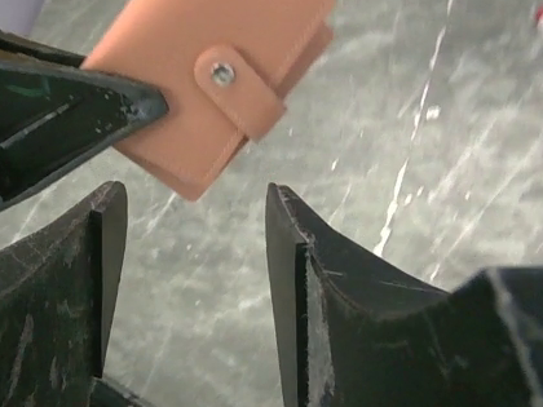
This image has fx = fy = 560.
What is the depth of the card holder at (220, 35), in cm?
23.7
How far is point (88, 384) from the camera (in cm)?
10.9
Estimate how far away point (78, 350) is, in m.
0.100
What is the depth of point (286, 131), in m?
0.433
